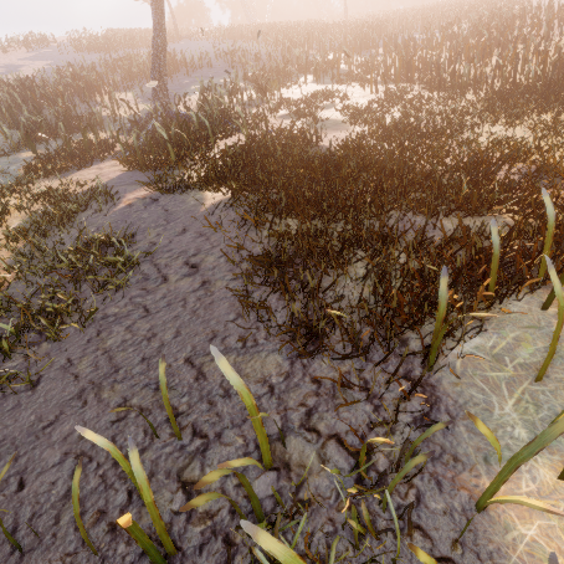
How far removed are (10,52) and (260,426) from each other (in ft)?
155

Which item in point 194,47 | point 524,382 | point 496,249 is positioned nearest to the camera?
point 524,382

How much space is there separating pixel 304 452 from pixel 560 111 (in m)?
11.4

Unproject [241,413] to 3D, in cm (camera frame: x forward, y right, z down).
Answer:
(363, -34, 112)

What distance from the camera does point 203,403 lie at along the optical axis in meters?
3.80

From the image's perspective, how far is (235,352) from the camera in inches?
169

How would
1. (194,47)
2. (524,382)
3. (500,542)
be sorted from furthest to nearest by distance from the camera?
(194,47) > (524,382) > (500,542)

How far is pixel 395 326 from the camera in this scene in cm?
396

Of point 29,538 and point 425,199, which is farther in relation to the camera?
point 425,199

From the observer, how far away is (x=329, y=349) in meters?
3.70

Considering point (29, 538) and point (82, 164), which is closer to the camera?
point (29, 538)

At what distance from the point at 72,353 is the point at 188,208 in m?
3.96

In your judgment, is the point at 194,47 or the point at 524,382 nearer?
the point at 524,382

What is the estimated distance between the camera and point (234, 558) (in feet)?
8.93

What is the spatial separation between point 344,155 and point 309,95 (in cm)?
878

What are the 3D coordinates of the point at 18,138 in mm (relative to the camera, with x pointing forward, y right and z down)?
(13946, -9341, -5135)

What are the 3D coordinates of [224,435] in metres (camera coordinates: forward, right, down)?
(3.48, -0.47, 1.25)

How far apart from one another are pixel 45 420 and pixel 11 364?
4.07 ft

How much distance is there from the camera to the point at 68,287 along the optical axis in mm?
6087

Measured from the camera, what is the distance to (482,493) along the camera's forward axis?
2685mm

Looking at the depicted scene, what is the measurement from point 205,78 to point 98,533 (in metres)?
21.4

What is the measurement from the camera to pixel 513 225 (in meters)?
5.22

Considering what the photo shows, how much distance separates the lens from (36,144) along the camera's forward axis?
14.3m
